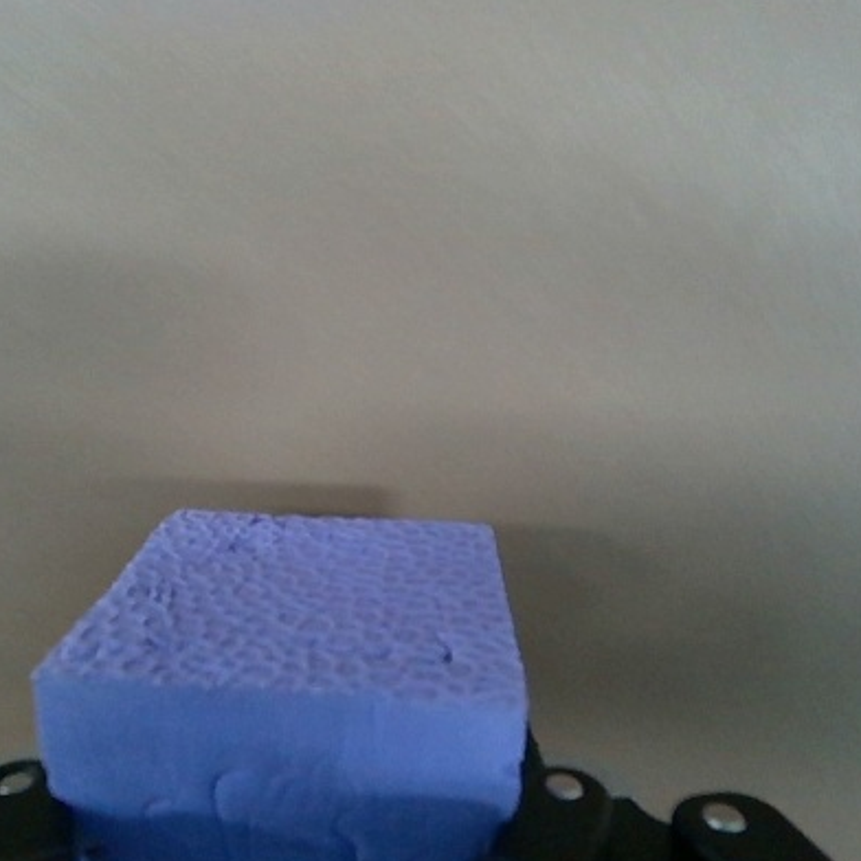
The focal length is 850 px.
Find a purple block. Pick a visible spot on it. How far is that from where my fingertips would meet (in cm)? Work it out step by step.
Where the fingertips would meet: pixel (318, 731), depth ≈ 16.4 cm
Purple block: pixel (284, 712), depth ≈ 9.5 cm
Forward = object depth - fingertip depth = 9.5 - 16.4 = -6.9 cm
Right of the fingertips ≈ 0.1 cm
Down from the fingertips ≈ -2.8 cm
Total distance = sqrt(forward^2 + right^2 + down^2) = sqrt((-6.9)^2 + 0.1^2 + (-2.8)^2) = 7.4 cm
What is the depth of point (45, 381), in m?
0.183
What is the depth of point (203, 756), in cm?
9.6
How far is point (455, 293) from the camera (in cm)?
18.4
